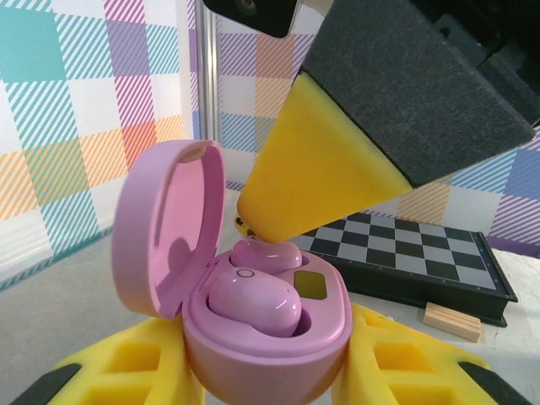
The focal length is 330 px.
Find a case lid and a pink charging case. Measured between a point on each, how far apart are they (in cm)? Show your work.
Case lid: pixel (170, 228), depth ≈ 8.2 cm
Pink charging case: pixel (270, 354), depth ≈ 6.0 cm
Gap across the image ≈ 3.3 cm
Depth gap = 8.2 - 6.0 = 2.2 cm
Straight-line distance = √(gap across the image² + depth gap²) = √(3.3² + 2.2²) = 4.0 cm
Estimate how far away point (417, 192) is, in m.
0.684
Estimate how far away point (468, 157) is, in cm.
6.9
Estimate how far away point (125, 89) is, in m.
0.595
